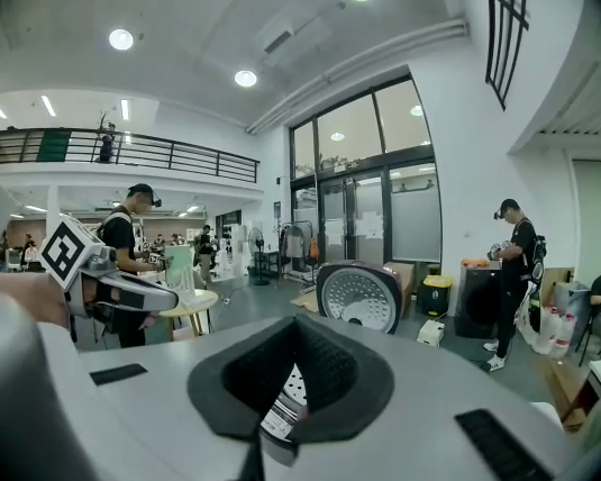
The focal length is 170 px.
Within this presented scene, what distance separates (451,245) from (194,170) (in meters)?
5.502

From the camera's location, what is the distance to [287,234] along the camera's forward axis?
13.175 feet

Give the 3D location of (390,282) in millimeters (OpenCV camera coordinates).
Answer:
(222, 106, 389)

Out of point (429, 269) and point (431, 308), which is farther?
point (429, 269)

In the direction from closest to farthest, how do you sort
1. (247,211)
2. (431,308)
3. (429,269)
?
(431,308)
(429,269)
(247,211)

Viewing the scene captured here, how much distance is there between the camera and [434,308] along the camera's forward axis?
2.031 metres

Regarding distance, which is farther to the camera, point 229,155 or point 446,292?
point 229,155

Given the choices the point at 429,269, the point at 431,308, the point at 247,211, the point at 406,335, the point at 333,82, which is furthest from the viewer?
the point at 247,211

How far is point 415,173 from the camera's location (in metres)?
2.577

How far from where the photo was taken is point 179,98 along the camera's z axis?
2.839 metres

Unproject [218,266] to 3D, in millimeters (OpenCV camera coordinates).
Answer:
(-2576, 854, 5017)

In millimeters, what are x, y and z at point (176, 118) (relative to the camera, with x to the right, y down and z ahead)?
(-3073, -2994, 3028)

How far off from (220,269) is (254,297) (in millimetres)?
2322

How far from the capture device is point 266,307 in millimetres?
2816

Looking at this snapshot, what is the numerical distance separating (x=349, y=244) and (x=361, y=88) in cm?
353.3

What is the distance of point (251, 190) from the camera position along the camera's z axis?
15.595 feet

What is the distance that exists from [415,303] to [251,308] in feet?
9.131

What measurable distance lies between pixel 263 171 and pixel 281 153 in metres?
0.878

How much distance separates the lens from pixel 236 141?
4.361 m

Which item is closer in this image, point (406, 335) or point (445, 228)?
point (406, 335)

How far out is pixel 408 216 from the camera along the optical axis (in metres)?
2.742

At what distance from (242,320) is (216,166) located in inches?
150.59

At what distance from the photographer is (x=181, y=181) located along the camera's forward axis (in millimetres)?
3286
